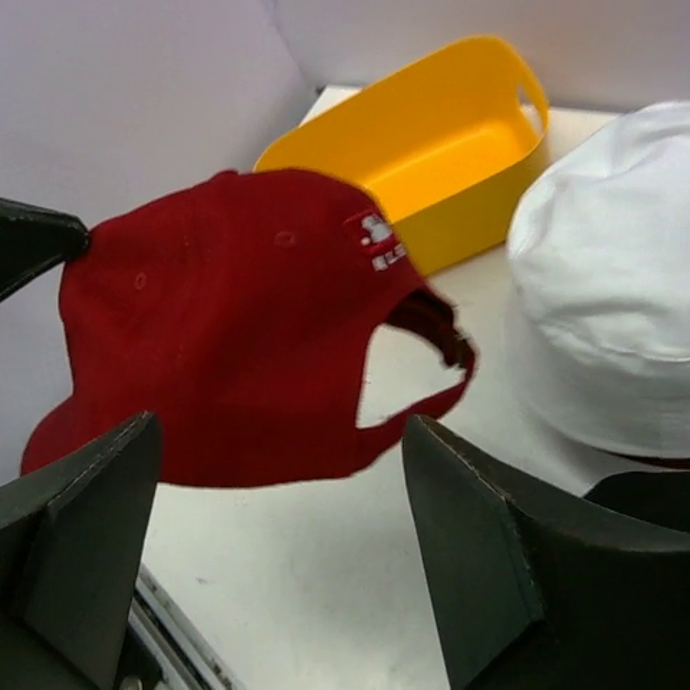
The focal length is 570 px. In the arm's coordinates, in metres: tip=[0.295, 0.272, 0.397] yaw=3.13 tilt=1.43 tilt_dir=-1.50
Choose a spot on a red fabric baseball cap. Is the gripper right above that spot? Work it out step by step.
Red fabric baseball cap: pixel (224, 305)
Where the gripper would land: (532, 591)
Gap right in the picture ≈ -0.038 m
Gap up in the picture ≈ 0.064 m
Picture right, in the arm's axes = (cos(yaw), sin(yaw)) = (cos(3.13), sin(3.13)) = (-1.000, 0.012)
Picture up, in the arm's axes = (-sin(yaw), cos(yaw)) = (-0.012, -1.000)
Move = gap right * picture right + gap up * picture up = -0.038 * (-1.000, 0.012) + 0.064 * (-0.012, -1.000) = (0.037, -0.064) m
Target = tip + move = (0.295, 0.272) + (0.037, -0.064) = (0.332, 0.208) m
Length of the move = sqrt(0.037^2 + (-0.064)^2) = 0.074 m
Lined up (within 0.02 m)? 0.074 >= 0.02, so no
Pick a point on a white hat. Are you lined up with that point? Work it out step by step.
White hat: pixel (624, 319)
Where the gripper would land: (532, 591)
Gap right in the picture ≈ 0.102 m
Gap up in the picture ≈ 0.100 m
Picture right, in the arm's axes = (cos(yaw), sin(yaw)) = (cos(3.13), sin(3.13)) = (-1.000, 0.012)
Picture up, in the arm's axes = (-sin(yaw), cos(yaw)) = (-0.012, -1.000)
Move = gap right * picture right + gap up * picture up = 0.102 * (-1.000, 0.012) + 0.100 * (-0.012, -1.000) = (-0.103, -0.099) m
Target = tip + move = (0.295, 0.272) + (-0.103, -0.099) = (0.192, 0.173) m
Length of the move = sqrt((-0.103)^2 + (-0.099)^2) = 0.143 m
Lined up (within 0.02 m)? 0.143 >= 0.02, so no
